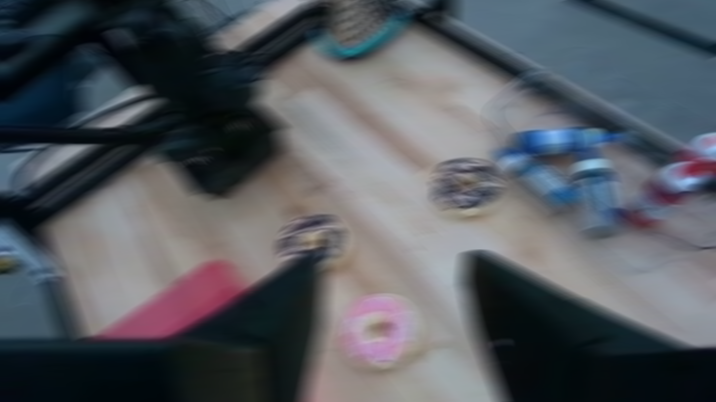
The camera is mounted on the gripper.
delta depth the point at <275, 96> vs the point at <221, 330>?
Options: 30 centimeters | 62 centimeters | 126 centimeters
62 centimeters
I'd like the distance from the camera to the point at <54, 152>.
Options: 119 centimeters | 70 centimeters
70 centimeters
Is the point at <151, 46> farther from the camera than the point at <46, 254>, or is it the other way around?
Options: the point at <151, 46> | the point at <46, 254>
the point at <46, 254>
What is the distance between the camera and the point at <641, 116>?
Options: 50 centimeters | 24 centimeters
50 centimeters
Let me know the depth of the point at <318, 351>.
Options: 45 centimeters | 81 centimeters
45 centimeters
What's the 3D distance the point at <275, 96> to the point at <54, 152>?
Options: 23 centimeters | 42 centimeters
42 centimeters
